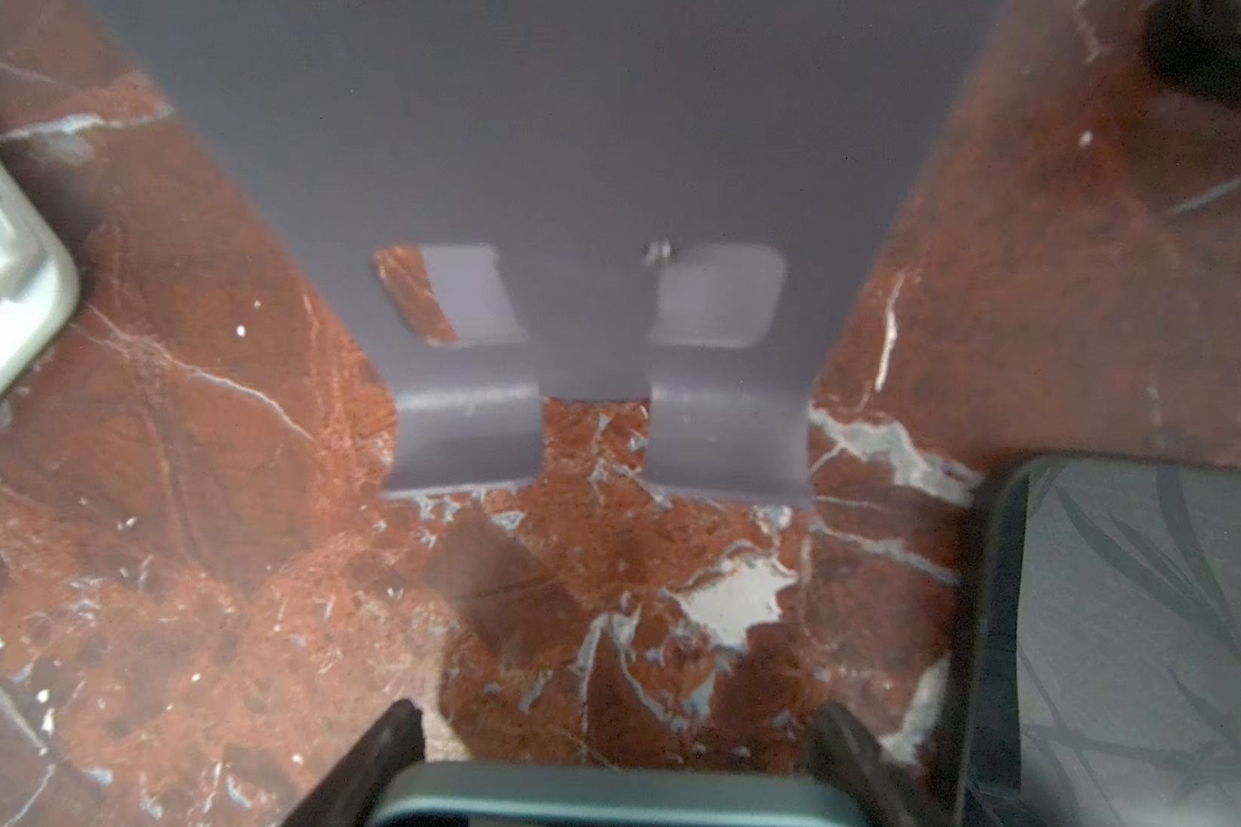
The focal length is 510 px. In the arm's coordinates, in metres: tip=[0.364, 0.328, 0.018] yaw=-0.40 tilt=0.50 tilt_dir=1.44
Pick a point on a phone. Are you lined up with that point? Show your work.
Phone: at (470, 822)
Going straight down, the gripper lands at: (608, 708)
Offset right in the image: about -0.012 m
Offset up in the image: about 0.003 m
Image right, in the arm's axes = (cos(yaw), sin(yaw)) = (cos(-0.40), sin(-0.40)) = (0.921, -0.389)
Image up, in the arm's axes = (-sin(yaw), cos(yaw)) = (0.389, 0.921)
Move = offset right * image right + offset up * image up = -0.012 * (0.921, -0.389) + 0.003 * (0.389, 0.921) = (-0.010, 0.007) m
New position = tip + move = (0.364, 0.328) + (-0.010, 0.007) = (0.354, 0.335) m
Distance to move = sqrt((-0.010)^2 + 0.007^2) = 0.012 m
Lined up (within 0.02 m)? 0.012 < 0.02, so yes
